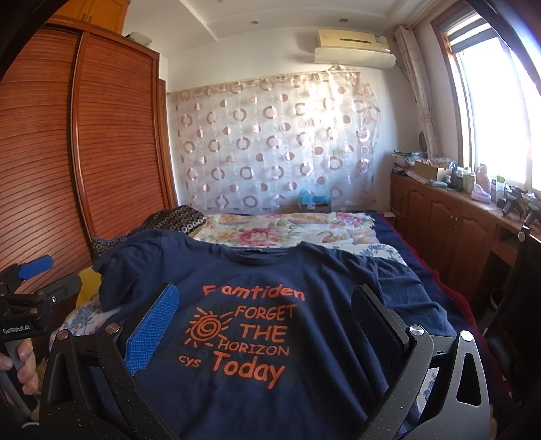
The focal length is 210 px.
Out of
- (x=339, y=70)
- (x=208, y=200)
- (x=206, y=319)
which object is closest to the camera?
(x=206, y=319)

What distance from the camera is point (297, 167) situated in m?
2.069

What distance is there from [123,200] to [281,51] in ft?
6.798

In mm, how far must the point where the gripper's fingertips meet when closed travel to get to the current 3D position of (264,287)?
241

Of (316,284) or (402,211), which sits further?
(402,211)

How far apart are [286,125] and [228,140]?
625 millimetres

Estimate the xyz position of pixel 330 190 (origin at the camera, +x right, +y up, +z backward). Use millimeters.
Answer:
(680, 356, -2081)

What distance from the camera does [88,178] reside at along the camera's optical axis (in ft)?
2.273

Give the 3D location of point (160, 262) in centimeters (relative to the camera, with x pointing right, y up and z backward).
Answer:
(-22.3, -8.0, -39.9)

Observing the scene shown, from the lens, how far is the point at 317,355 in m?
0.208

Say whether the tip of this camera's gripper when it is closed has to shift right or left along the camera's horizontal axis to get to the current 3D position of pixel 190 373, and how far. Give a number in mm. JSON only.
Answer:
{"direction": "left", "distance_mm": 93}

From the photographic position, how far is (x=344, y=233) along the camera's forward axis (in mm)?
1175

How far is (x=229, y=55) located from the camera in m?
1.727

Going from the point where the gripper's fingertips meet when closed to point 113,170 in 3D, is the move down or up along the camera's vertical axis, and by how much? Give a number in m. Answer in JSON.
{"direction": "up", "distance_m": 0.321}

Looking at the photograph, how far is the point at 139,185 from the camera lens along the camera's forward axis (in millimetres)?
1081

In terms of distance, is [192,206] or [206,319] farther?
[192,206]

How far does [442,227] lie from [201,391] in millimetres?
1623

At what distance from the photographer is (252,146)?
2049mm

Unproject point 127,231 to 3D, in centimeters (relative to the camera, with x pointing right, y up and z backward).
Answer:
(-76.2, -3.7, -97.8)

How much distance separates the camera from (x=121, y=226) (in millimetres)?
933

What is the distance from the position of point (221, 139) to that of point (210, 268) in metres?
1.941

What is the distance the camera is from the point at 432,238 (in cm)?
121.8

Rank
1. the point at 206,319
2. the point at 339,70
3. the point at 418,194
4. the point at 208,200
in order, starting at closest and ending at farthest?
the point at 206,319 → the point at 418,194 → the point at 339,70 → the point at 208,200

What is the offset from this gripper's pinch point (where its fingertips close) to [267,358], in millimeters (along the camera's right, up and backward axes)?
(2, -129, -91)

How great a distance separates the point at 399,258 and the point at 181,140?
7.771 feet

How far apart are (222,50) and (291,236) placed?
218.5cm

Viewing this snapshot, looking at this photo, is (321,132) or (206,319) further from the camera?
(321,132)
